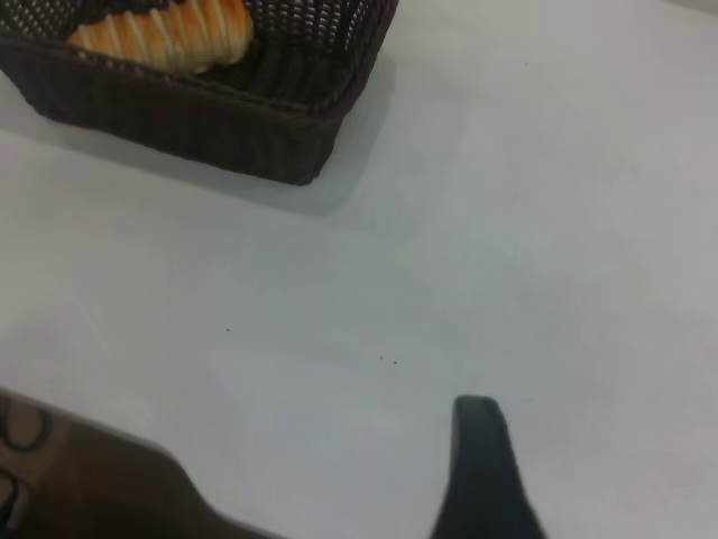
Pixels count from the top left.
Q: Would you say the spot at 284,291 or the spot at 489,101 is farther from the camera?
A: the spot at 489,101
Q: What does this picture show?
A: A dark basket holding a golden-brown bread roll sits on a white surface, with a dark gripper finger visible at the bottom edge.
Q: Relative to the camera, is the spot at 708,280 farther off than the spot at 668,501? True or false?
A: true
Q: Depth reading at the bread near 169,35?
A: 53.3 cm
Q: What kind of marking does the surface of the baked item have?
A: Pale diagonal stripes
